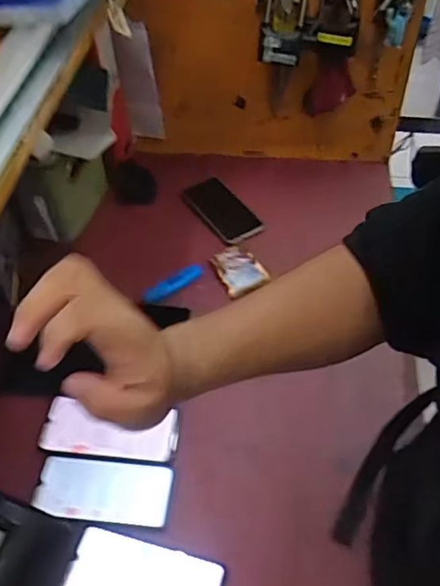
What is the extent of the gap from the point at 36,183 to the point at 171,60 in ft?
1.036

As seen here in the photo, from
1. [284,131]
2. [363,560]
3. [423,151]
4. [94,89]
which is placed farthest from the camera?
[423,151]

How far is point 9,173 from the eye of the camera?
1.296 feet

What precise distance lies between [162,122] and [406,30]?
17.79 inches

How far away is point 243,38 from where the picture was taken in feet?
3.128

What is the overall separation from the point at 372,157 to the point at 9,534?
864 millimetres

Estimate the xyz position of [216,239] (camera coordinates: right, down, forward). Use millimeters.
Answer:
(-6, -92, 940)

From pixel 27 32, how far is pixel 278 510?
0.563m

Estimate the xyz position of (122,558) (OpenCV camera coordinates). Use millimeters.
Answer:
(-106, 291, 626)

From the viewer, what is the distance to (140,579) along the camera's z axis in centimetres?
61.5

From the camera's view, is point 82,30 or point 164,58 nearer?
point 82,30

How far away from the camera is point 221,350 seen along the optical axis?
0.417m

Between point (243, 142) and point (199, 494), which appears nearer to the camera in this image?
point (199, 494)

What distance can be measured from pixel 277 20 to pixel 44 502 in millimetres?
751

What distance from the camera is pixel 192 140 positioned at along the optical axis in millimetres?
1064

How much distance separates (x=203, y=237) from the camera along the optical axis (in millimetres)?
941

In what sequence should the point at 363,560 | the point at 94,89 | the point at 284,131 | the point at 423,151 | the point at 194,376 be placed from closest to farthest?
the point at 194,376
the point at 363,560
the point at 94,89
the point at 284,131
the point at 423,151

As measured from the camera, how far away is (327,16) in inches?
32.49

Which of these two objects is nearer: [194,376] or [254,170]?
[194,376]

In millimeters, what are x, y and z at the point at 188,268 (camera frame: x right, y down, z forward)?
(-49, -40, 887)

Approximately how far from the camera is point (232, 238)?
37.31 inches

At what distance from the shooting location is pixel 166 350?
37.6cm

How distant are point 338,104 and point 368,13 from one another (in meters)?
0.170
